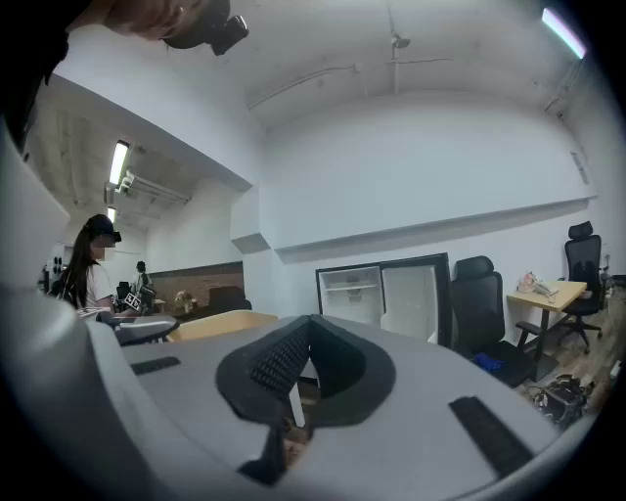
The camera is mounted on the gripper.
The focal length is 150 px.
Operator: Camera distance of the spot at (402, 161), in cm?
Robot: 106.4cm.
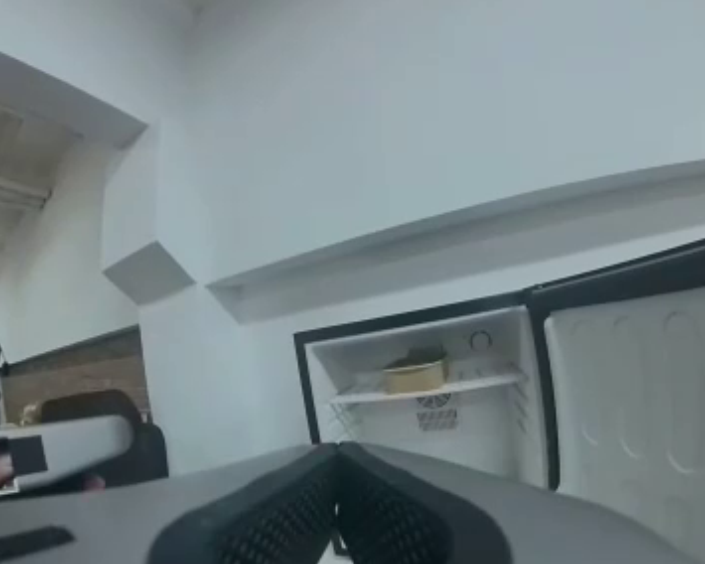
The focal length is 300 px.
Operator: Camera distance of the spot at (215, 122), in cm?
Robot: 105.7cm.
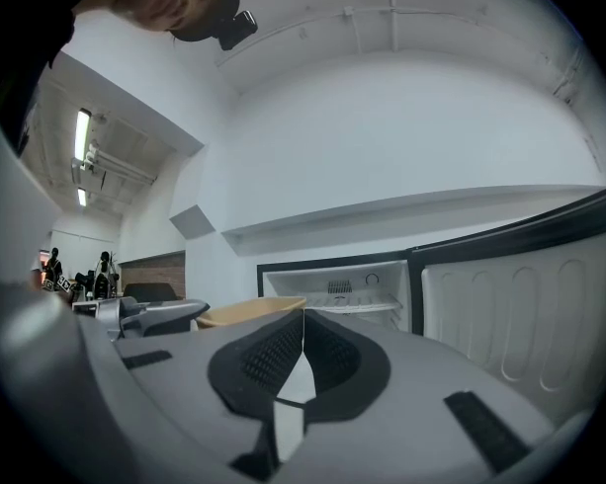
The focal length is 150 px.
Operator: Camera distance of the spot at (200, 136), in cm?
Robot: 82.9cm.
